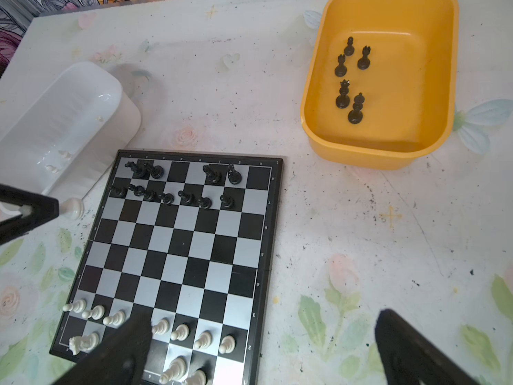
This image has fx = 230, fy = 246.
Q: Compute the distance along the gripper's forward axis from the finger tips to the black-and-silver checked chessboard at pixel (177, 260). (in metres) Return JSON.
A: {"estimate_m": 0.177}
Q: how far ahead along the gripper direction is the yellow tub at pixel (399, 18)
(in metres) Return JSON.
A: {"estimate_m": 0.352}
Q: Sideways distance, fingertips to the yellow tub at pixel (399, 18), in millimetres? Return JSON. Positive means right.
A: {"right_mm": 208}
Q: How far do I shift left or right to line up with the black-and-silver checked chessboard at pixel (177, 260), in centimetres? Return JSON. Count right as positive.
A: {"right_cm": -11.3}
